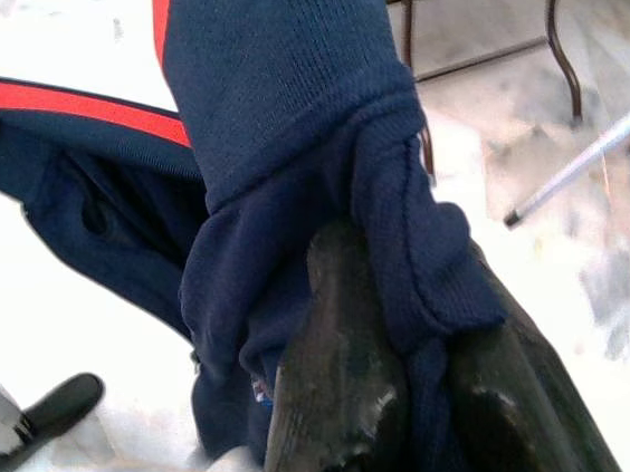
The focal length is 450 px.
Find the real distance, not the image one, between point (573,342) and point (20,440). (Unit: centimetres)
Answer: 93.6 centimetres
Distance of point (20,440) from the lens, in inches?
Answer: 25.6 inches
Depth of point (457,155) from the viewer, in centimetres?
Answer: 99.0 centimetres
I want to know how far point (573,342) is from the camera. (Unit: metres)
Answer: 0.832 metres
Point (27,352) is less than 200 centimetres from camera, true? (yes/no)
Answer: yes
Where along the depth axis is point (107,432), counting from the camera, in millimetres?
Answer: 718 millimetres
